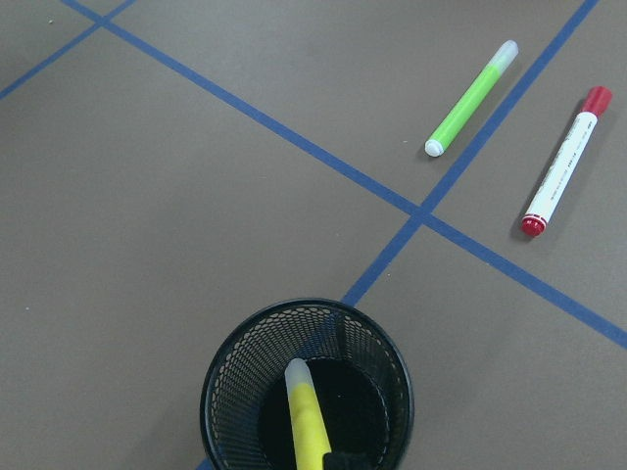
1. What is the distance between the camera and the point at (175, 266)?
34 cm
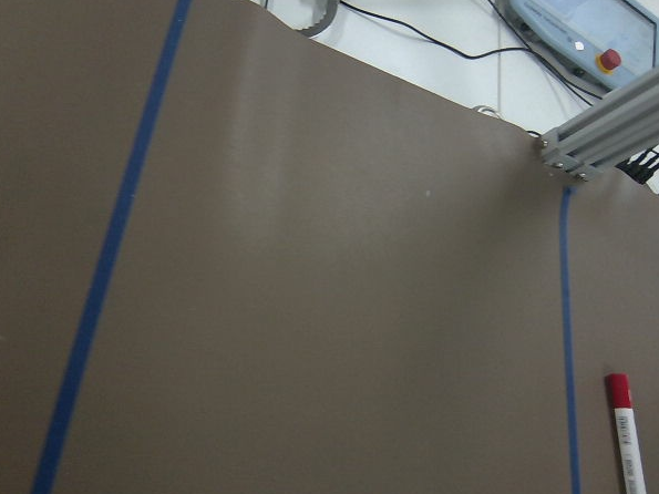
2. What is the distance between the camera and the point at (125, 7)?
39 cm
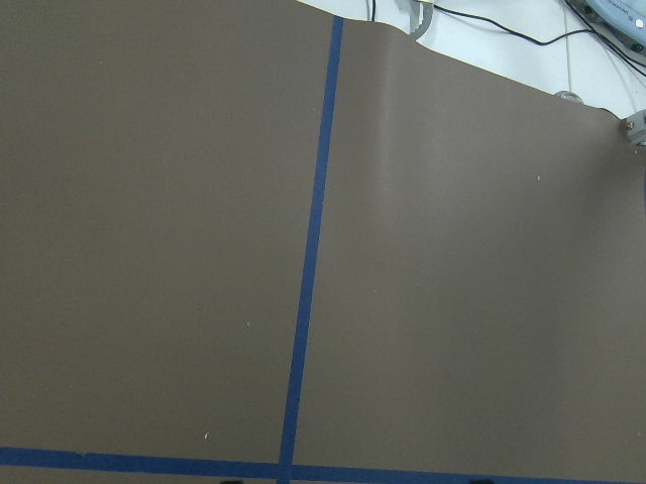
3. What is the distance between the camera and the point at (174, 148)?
37 cm
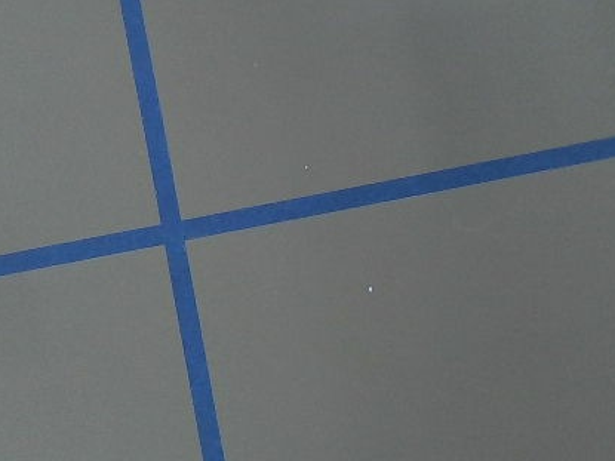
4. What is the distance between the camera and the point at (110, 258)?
34 cm
